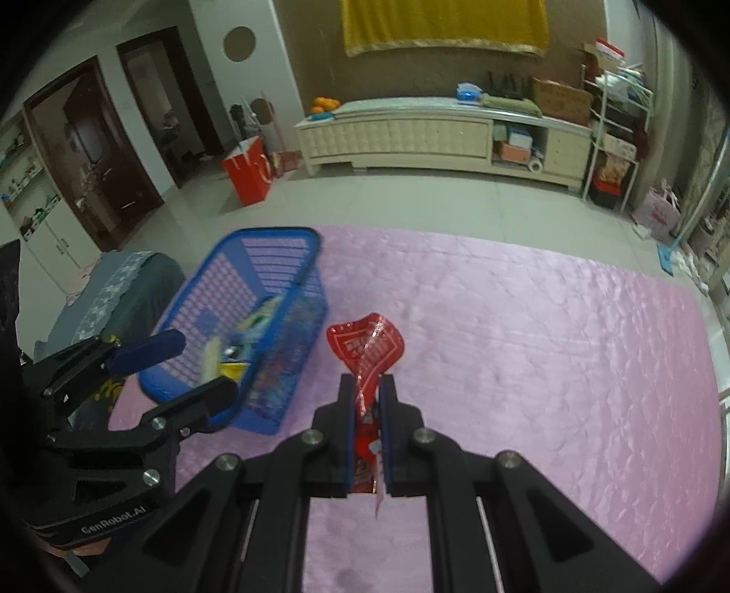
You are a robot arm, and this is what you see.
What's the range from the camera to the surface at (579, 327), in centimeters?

32.4 centimeters

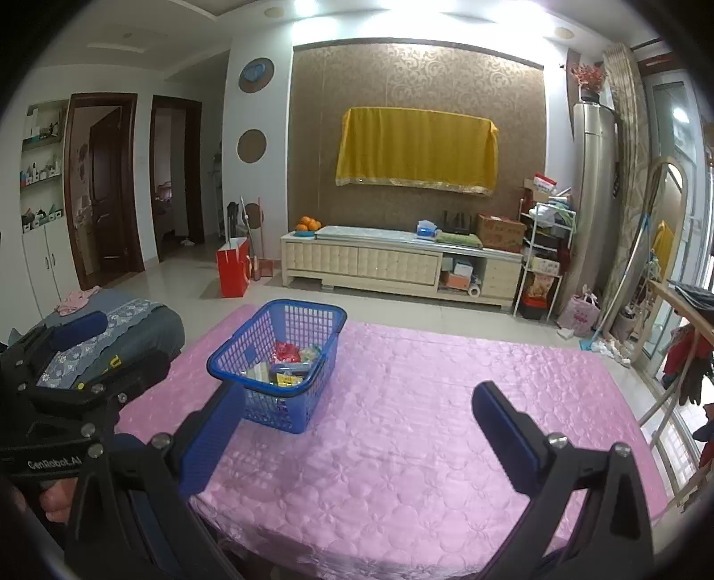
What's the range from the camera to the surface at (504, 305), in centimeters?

176.9 centimeters

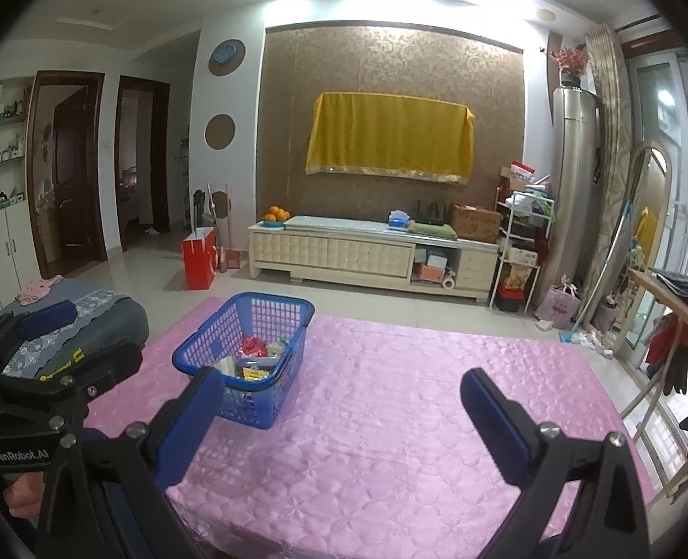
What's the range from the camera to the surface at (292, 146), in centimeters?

197.4 centimeters

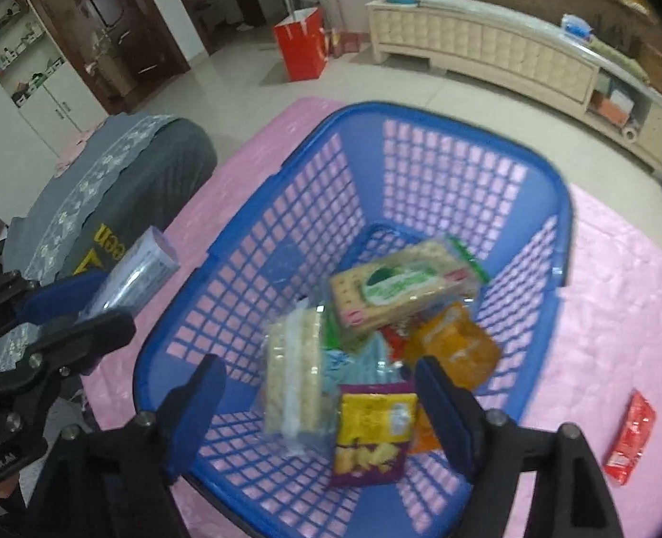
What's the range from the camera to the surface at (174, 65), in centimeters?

190.6 centimeters

